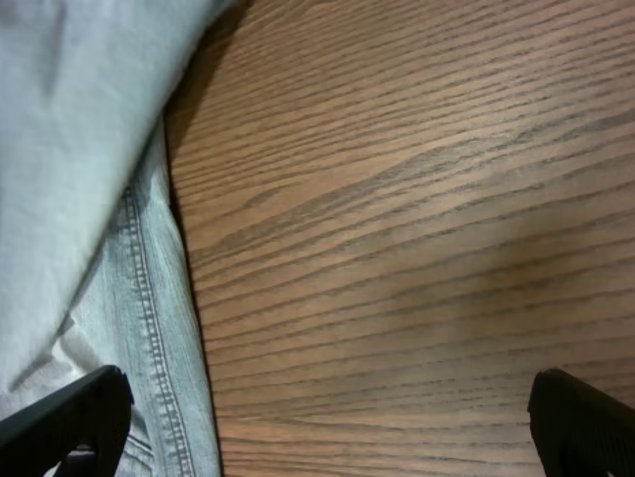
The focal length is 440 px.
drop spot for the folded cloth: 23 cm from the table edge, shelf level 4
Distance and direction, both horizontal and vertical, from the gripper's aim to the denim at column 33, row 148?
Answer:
Roughly 17.5 cm left and 0.7 cm up.
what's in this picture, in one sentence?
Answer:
a piece of light blue-grey stitched fabric lies on a wood-grain surface, with black gripper tips at the lower corners.
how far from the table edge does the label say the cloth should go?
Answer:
23 cm
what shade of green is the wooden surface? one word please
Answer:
brown
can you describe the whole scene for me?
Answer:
a brown surface with dark wood grain fills most of the view. light blue-grey fabric with a stitched seam lies along the left side, partly folded over. two black gripper tips poke in at the bottom left and bottom right corners.
